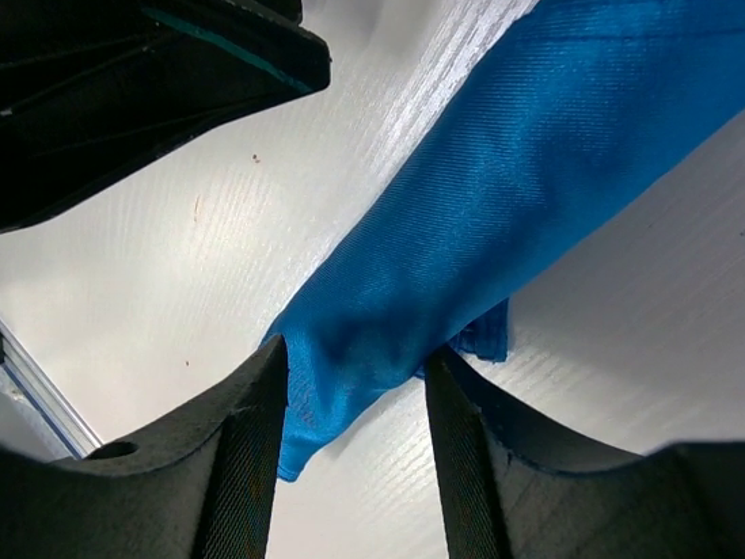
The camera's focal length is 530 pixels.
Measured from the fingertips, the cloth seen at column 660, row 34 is 100 mm away.
